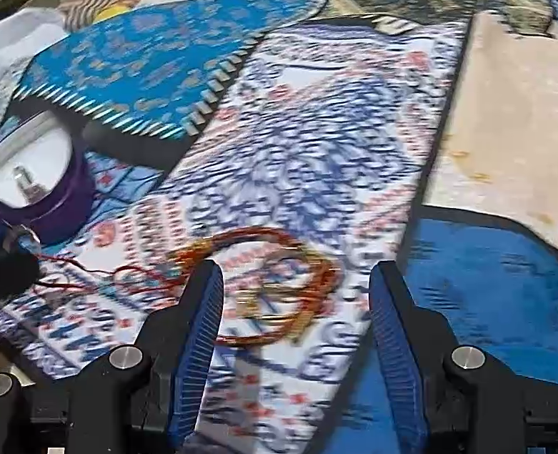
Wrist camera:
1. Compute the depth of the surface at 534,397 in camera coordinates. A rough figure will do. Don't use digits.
seven centimetres
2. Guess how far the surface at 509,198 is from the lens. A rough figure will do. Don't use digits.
eighteen centimetres
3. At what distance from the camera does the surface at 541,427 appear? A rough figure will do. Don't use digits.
seven centimetres
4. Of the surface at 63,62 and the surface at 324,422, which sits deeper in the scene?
the surface at 63,62
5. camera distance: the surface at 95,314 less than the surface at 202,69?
yes
